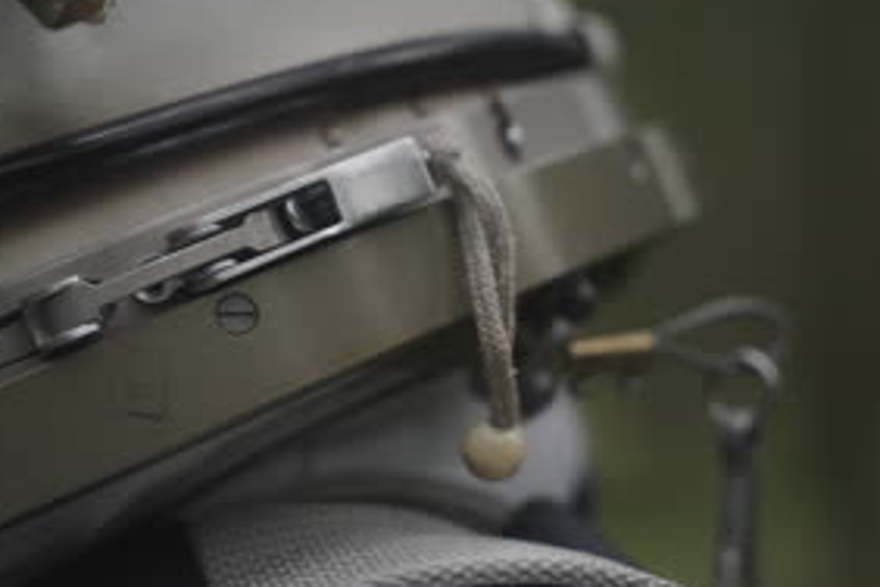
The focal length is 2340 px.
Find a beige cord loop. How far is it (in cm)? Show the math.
Pixel: (488, 313)
Edges: (454, 151), (507, 476)
Size in pixels = sqrt((507 - 454)^2 + (476 - 151)^2) = 329 px
Real size: about 4.7 cm
Distance = focal length * real size / size in pixels = 2340 * 4.7 / 329 = 33.4 cm
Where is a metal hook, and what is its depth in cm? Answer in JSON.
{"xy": [719, 413], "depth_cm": 42.9}
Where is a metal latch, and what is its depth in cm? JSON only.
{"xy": [204, 257], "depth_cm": 32.6}
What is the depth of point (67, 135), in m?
0.339
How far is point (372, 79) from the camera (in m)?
0.354
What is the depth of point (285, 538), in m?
0.348
